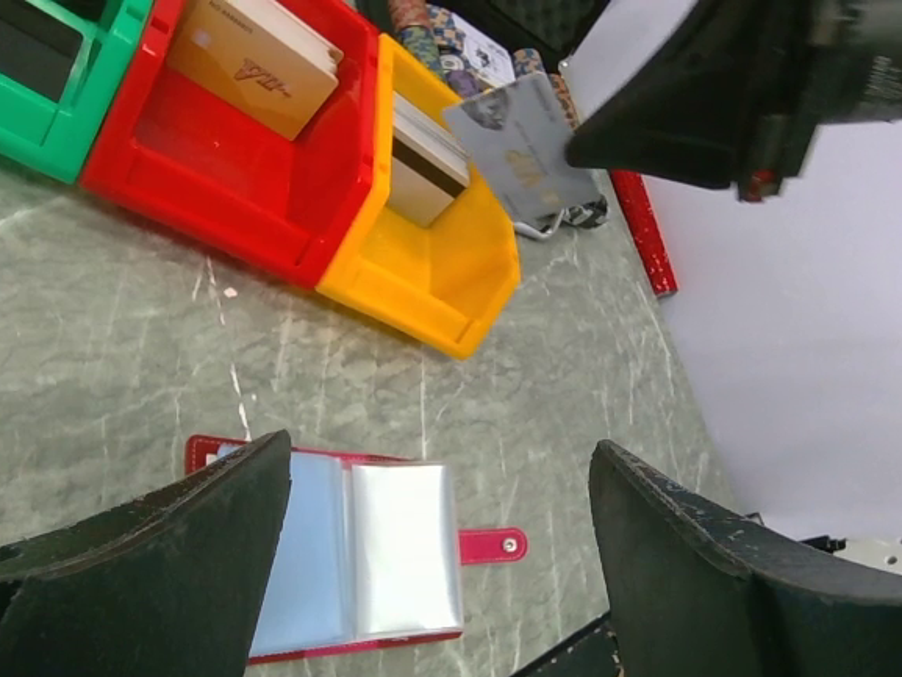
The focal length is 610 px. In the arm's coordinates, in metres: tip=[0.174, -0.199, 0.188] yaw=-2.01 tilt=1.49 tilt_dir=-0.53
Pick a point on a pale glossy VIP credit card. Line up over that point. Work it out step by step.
Pale glossy VIP credit card: pixel (511, 128)
Spot straight below the gripper: (147, 577)
Gap right in the image ≈ 0.054 m
Gap up in the image ≈ 0.194 m
Image right, in the arm's axes = (cos(yaw), sin(yaw)) = (cos(-2.01), sin(-2.01)) = (-0.425, -0.905)
Image up, in the arm's axes = (-sin(yaw), cos(yaw)) = (0.905, -0.425)
Move = gap right · image right + gap up · image up = 0.054 · (-0.425, -0.905) + 0.194 · (0.905, -0.425) = (0.153, -0.131) m
Goal = tip + move = (0.174, -0.199) + (0.153, -0.131) = (0.327, -0.330) m
Length of the move = √(0.153² + (-0.131)²) = 0.201 m
Lined up before moving (within 0.02 m)? 0.201 ≥ 0.02, so no
